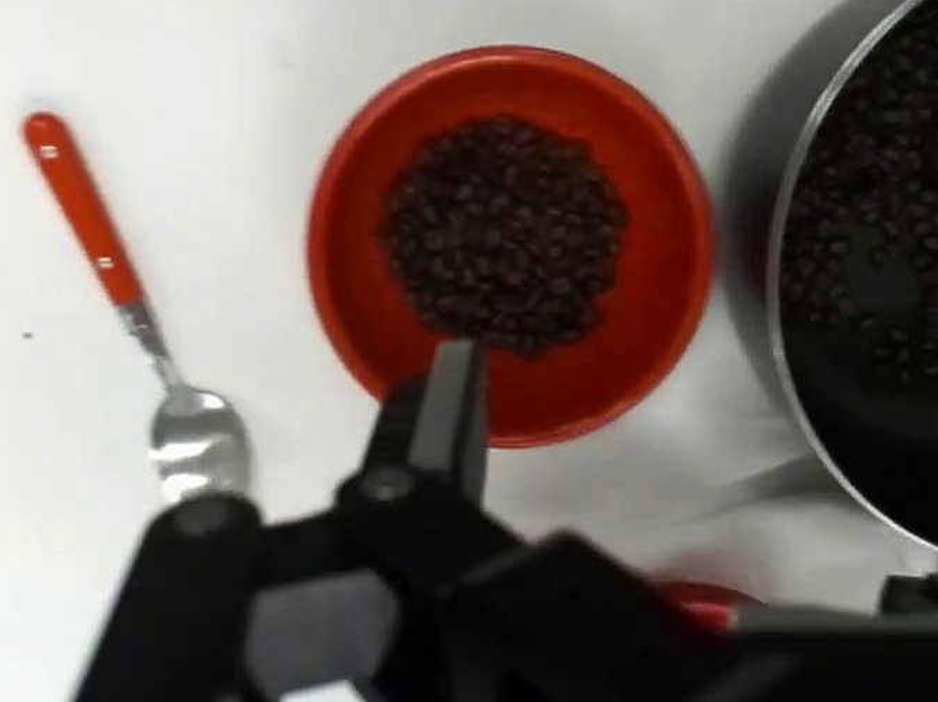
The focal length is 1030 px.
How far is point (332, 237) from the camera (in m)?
0.40
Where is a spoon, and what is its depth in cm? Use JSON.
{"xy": [198, 428], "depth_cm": 46.4}
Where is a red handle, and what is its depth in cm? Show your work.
Pixel: (48, 133)
Opposite edges: (37, 114), (127, 304)
Size in the image = √((127 − 37)² + (304 − 114)²) = 210 px
True size ≈ 8.6 cm
Distance from the camera = focal length × true size ÷ size in the image = 1030 × 8.6 ÷ 210 = 42.2 cm
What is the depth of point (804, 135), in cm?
35.9
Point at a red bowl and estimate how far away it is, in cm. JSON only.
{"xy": [560, 393], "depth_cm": 44.2}
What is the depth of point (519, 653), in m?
0.09
